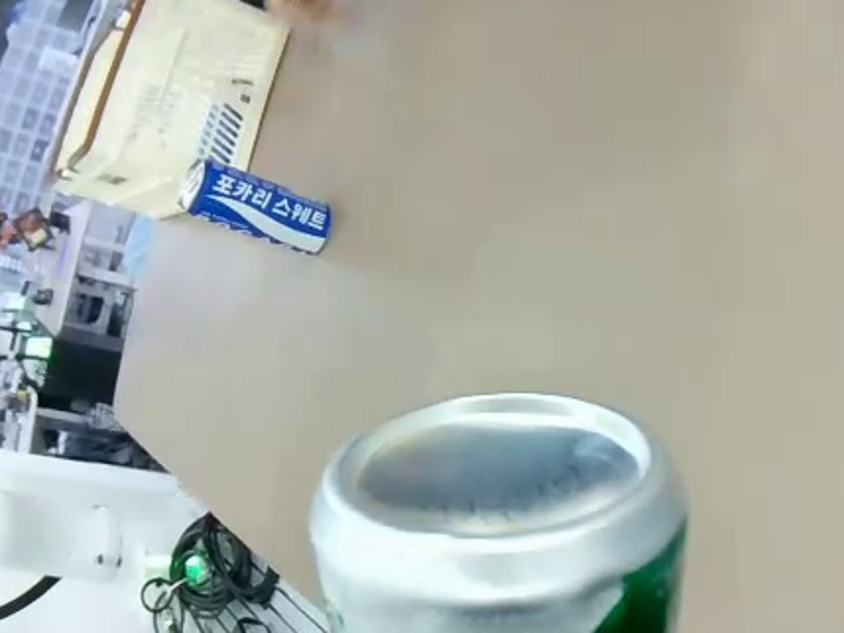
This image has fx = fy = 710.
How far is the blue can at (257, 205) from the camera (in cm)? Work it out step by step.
Physical size ≈ 4.6 cm
Opposite edges: (248, 232), (266, 180)
Size in the image = √((266 − 248)² + (232 − 180)²) = 55 px
Depth = focal length × physical size ÷ size in the image = 710 × 4.6 ÷ 55 = 59.4 cm
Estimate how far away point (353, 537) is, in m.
0.083
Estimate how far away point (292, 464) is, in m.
0.579
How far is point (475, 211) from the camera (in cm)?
44.8
